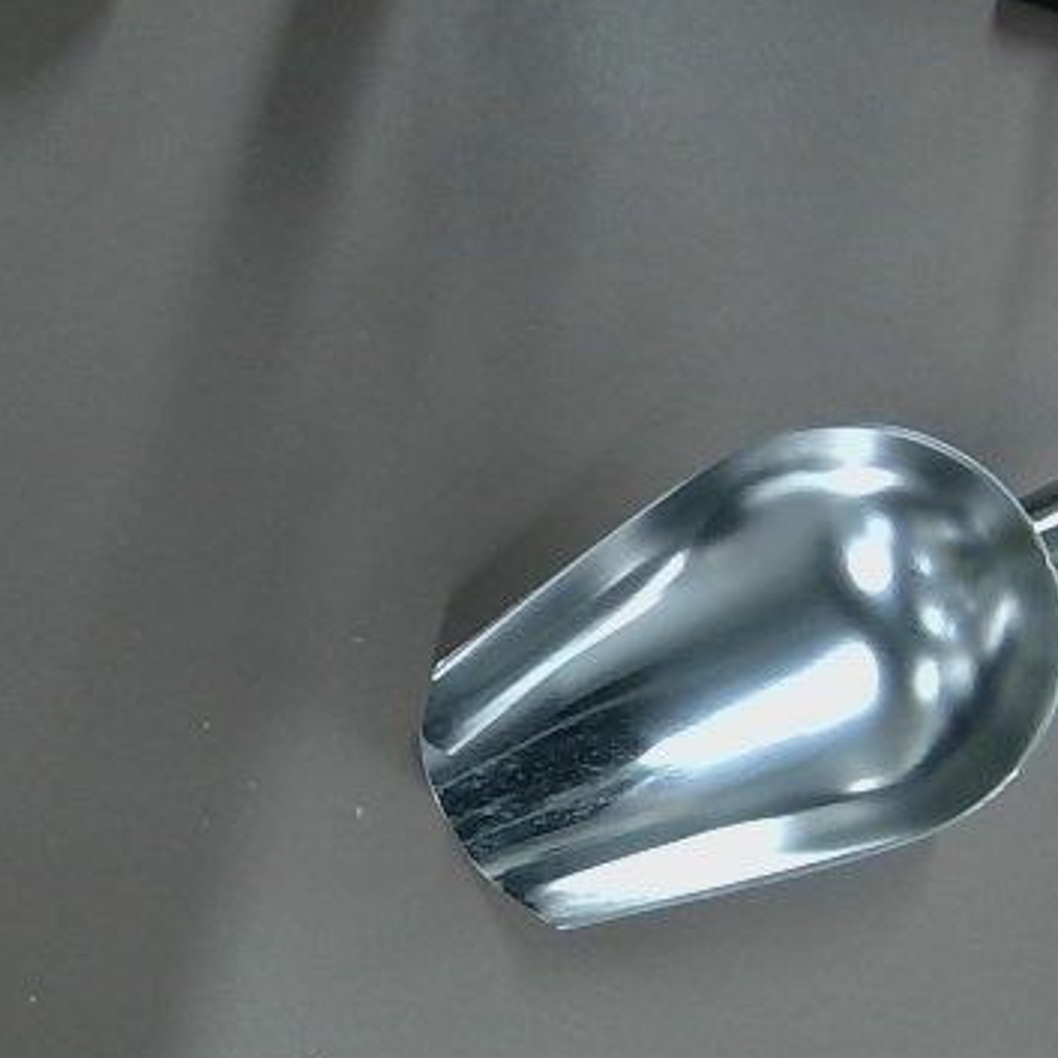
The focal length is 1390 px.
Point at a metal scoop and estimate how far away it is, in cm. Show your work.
Pixel: (804, 663)
Edges: (846, 427), (950, 818)
Size in pixels = sqrt((950 - 846)^2 + (818 - 427)^2) = 405 px
Real size ≈ 9.4 cm
Distance from the camera = focal length * real size / size in pixels = 1390 * 9.4 / 405 = 32.3 cm
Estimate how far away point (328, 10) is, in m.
0.356
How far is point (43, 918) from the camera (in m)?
0.347
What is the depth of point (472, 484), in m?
0.353
